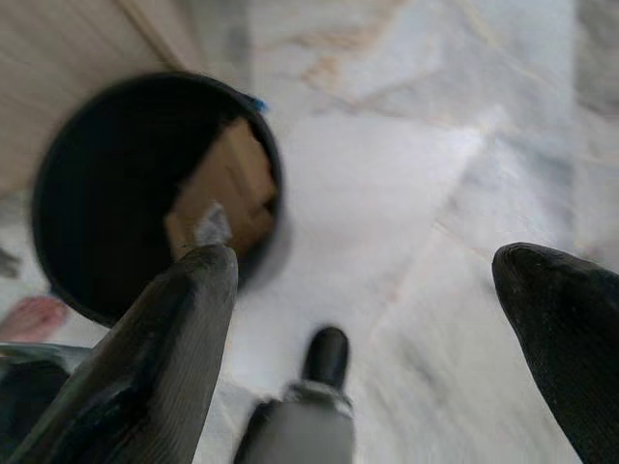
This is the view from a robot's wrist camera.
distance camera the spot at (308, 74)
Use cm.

71.5 cm

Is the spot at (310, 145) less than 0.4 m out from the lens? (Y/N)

N

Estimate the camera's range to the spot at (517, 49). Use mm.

675 mm

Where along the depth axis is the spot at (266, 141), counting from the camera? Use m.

0.413 m

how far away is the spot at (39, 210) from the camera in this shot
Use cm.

43.4 cm

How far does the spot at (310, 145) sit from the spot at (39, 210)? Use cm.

41.8 cm

